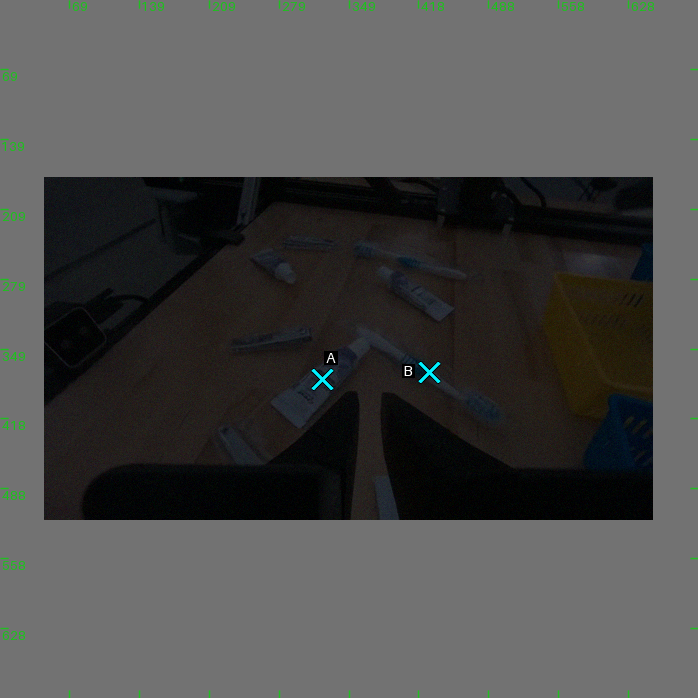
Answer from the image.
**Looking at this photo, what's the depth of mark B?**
27.9 cm.

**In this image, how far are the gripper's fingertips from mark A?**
16.0 cm.

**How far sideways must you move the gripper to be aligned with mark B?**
Right by 6.5 cm.

